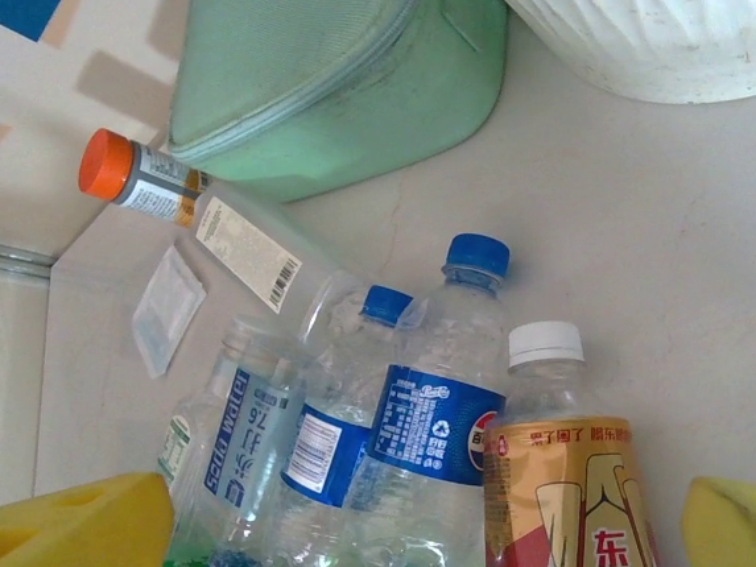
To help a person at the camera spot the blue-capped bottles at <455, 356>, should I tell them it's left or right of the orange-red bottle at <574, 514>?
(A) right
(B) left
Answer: B
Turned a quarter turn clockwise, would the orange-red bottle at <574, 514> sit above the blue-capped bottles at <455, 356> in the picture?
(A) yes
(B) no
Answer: B
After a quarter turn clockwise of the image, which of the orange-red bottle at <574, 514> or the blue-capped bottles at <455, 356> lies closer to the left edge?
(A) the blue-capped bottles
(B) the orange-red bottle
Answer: B
